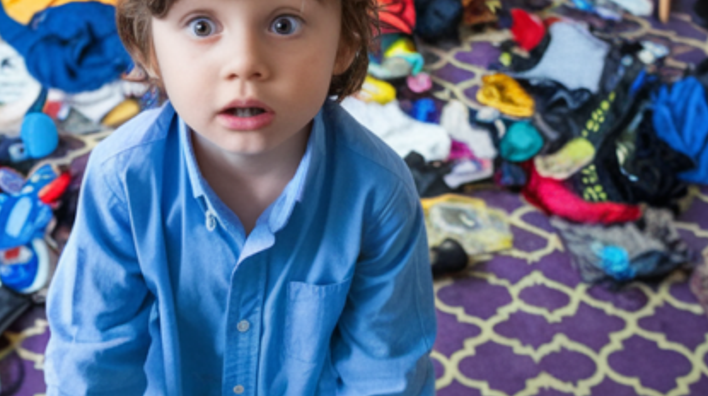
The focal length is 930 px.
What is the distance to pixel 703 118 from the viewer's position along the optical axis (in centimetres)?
240

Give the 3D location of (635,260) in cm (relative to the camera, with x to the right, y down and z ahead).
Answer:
(59, 13, 208)

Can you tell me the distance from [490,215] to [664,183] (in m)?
0.41

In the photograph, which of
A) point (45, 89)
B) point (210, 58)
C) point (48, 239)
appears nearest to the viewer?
point (210, 58)

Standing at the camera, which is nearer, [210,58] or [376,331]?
[210,58]

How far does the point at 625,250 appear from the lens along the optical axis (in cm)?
212

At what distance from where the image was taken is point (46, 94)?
232 centimetres

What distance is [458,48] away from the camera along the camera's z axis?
276 cm

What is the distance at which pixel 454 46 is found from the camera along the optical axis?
276cm

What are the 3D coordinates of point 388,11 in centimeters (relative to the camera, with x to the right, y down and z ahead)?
(9, -51, 259)

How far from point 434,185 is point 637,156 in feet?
1.60

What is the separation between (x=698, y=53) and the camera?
2848mm

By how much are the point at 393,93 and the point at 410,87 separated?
0.27ft

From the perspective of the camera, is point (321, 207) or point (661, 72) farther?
point (661, 72)

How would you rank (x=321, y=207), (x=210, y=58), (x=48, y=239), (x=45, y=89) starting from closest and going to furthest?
(x=210, y=58)
(x=321, y=207)
(x=48, y=239)
(x=45, y=89)

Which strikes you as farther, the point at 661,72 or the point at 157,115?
the point at 661,72

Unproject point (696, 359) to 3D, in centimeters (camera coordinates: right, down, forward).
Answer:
(67, 32, 194)

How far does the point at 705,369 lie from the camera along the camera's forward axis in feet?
6.30

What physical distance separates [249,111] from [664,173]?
5.85ft

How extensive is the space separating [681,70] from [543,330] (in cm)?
114

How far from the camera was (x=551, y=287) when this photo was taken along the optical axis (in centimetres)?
206

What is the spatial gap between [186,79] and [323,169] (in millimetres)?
153

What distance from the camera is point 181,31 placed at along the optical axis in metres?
0.68
